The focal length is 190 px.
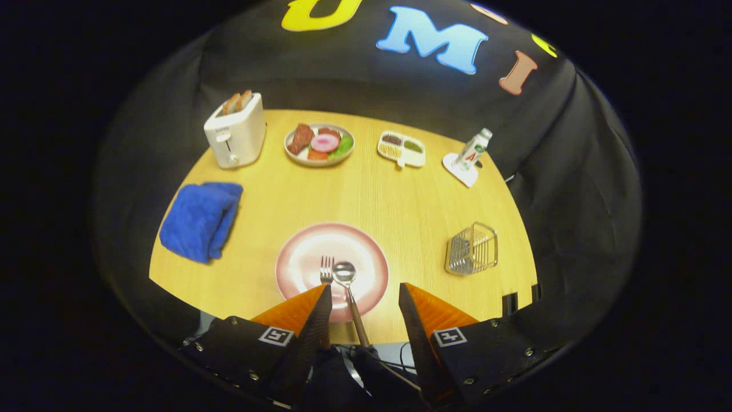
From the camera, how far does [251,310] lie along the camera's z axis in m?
0.208

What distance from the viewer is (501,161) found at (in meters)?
0.639

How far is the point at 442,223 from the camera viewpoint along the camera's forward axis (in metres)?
0.392
